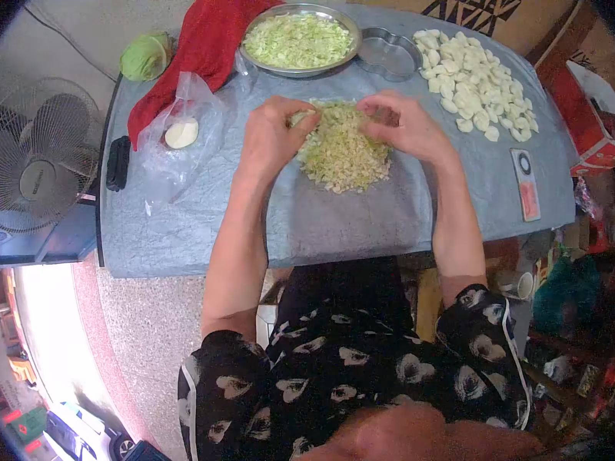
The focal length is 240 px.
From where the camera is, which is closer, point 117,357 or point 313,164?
point 313,164

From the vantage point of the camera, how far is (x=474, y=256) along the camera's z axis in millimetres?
288

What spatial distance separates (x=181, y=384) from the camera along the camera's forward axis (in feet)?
0.74

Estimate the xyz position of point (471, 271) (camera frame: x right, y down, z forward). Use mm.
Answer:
(250, 62, 293)

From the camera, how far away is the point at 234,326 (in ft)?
1.01

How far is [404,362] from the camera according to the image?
0.25m

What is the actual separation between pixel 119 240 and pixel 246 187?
29.8cm

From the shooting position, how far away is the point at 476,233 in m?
0.28

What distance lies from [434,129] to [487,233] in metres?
0.25

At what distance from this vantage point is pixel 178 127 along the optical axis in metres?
0.34

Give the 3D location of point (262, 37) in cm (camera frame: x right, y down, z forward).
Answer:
(-7.5, -32.2, 29.1)

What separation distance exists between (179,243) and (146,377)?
1.44 meters

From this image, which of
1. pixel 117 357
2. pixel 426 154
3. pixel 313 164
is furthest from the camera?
pixel 117 357

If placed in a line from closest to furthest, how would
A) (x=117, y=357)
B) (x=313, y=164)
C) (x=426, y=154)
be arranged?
(x=426, y=154) → (x=313, y=164) → (x=117, y=357)

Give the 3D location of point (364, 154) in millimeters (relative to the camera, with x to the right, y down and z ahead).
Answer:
(84, -112, 328)

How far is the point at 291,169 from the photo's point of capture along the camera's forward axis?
35.0 centimetres

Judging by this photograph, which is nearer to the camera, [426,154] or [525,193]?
[426,154]

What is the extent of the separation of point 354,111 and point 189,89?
0.24 meters

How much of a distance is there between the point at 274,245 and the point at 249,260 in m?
0.06

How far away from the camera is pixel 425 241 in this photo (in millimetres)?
354

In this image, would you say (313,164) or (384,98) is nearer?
(384,98)

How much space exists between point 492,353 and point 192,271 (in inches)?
17.98

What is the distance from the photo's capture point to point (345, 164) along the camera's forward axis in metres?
0.33
